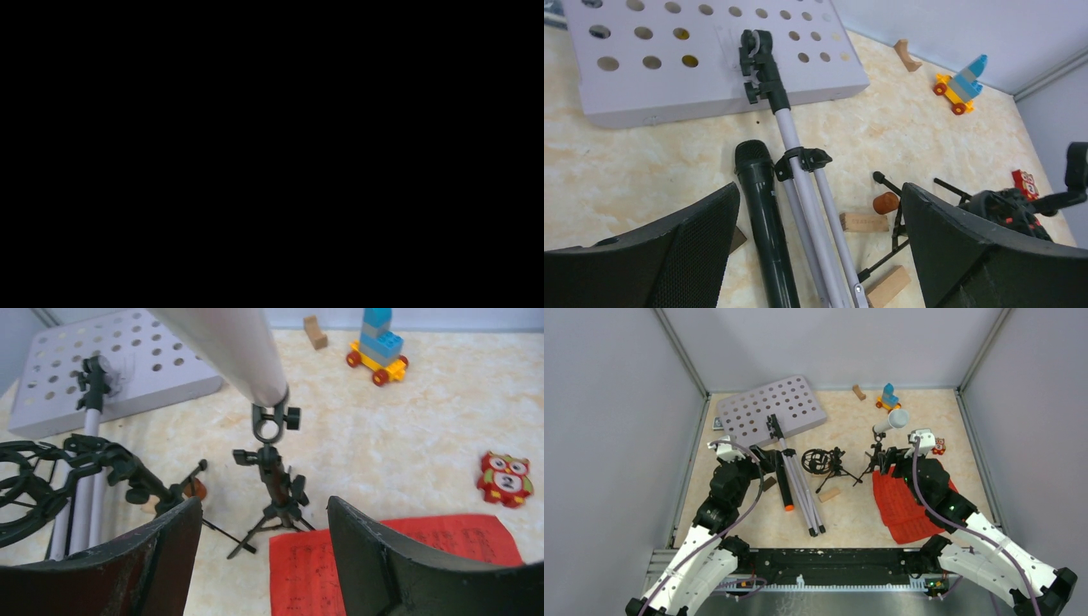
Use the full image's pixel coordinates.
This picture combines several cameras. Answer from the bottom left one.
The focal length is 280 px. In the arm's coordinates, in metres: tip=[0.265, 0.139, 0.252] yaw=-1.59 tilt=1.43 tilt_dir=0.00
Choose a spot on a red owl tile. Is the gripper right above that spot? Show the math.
Red owl tile: at (507, 478)
Spot straight below the gripper: (297, 578)
Gap right in the image: about 0.280 m
Gap up in the image: about 0.110 m
Image right, in the arm's axes = (cos(yaw), sin(yaw)) = (cos(-1.59), sin(-1.59)) = (-0.019, -1.000)
Image up, in the arm's axes = (-sin(yaw), cos(yaw)) = (1.000, -0.019)
Move = gap right * image right + gap up * image up = 0.280 * (-0.019, -1.000) + 0.110 * (1.000, -0.019) = (0.105, -0.282) m
New position = tip + move = (0.265, 0.139) + (0.105, -0.282) = (0.370, -0.143) m
Length of the move = sqrt(0.105^2 + (-0.282)^2) = 0.301 m
Lined up (within 0.02 m)? 0.301 >= 0.02, so no
